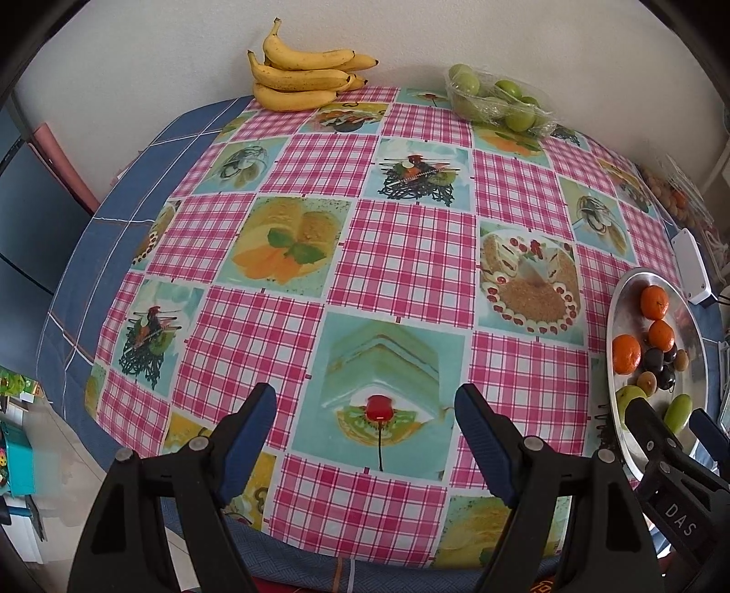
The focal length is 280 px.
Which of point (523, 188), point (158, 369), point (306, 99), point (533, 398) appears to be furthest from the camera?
point (306, 99)

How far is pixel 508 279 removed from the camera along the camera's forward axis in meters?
0.231

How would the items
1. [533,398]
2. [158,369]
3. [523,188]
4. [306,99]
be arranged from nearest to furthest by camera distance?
[533,398]
[158,369]
[523,188]
[306,99]

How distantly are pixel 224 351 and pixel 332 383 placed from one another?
10.0cm

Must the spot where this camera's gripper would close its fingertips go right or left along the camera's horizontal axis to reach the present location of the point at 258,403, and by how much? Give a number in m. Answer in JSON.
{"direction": "left", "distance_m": 0.038}

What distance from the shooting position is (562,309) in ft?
0.703

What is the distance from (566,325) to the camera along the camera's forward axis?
0.208 m

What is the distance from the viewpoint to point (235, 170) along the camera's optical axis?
1.055 ft

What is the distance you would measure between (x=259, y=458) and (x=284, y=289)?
5.70 inches

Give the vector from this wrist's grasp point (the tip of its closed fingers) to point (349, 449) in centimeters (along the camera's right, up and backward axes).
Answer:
(-1.0, -6.3, -5.5)

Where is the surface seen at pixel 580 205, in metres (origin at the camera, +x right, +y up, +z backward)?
(0.278, 0.139, -0.261)

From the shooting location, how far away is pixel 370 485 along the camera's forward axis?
17.4 centimetres

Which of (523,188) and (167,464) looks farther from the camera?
(523,188)

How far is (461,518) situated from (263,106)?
0.614 metres

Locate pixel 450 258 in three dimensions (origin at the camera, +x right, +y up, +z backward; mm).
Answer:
(78, 49, -242)

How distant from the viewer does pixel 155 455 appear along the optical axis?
0.607 feet

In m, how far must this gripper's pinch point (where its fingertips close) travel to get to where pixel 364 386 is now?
0.076

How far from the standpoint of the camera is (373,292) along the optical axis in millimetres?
233

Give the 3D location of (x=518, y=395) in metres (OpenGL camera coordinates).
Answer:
(0.123, -0.065, -0.191)

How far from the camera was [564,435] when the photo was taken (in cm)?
17.2

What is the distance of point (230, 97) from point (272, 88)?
200 millimetres

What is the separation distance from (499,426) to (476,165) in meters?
0.317

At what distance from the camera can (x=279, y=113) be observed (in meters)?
0.383

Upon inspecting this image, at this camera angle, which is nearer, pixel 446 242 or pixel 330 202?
pixel 446 242

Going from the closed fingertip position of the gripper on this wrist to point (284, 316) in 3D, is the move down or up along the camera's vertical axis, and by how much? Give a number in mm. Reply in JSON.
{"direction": "up", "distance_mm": 32}

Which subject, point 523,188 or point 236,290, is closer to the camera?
point 236,290

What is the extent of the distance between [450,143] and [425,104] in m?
0.137
